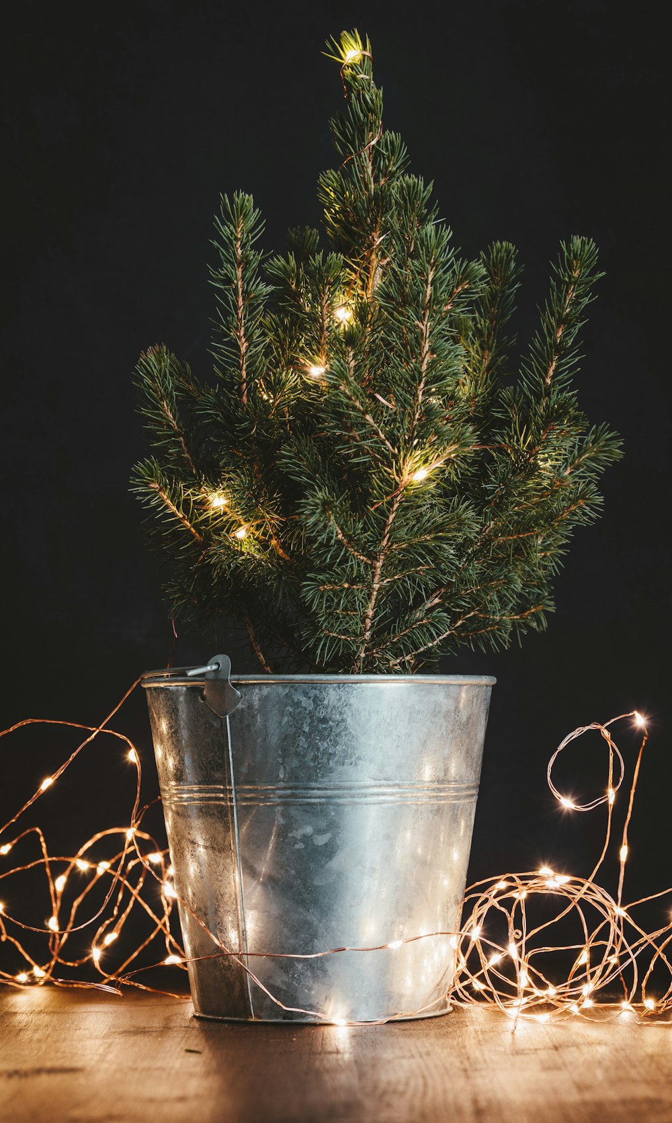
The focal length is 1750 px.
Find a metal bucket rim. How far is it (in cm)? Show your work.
Location: (314, 681)
Edge pixels: (142, 677), (496, 681)
Span in the image = √((496 - 142)² + (681 - 677)²) = 354 px
Physical span ≈ 17.1 cm
Depth = focal length · physical span / span in the image = 1750 · 17.1 / 354 = 84.5 cm
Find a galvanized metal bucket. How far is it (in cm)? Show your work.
Location: (319, 836)
Edge pixels: (309, 677), (329, 1017)
Span in the image = √((329 - 309)² + (1017 - 677)²) = 341 px
Physical span ≈ 16.1 cm
Depth = focal length · physical span / span in the image = 1750 · 16.1 / 341 = 82.6 cm
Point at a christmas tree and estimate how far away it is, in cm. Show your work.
Location: (372, 427)
Edge pixels: (354, 669), (367, 40)
Span in the image = √((367 - 354)² + (669 - 40)²) = 629 px
Physical span ≈ 30.8 cm
Depth = focal length · physical span / span in the image = 1750 · 30.8 / 629 = 85.7 cm
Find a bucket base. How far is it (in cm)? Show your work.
Location: (319, 1021)
Edge pixels: (193, 1017), (449, 1012)
Span in the image = √((449 - 193)² + (1017 - 1012)²) = 256 px
Physical span ≈ 12.0 cm
Depth = focal length · physical span / span in the image = 1750 · 12.0 / 256 = 82.0 cm
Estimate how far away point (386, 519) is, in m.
0.820
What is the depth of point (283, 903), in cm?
82.0
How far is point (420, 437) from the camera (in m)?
0.808
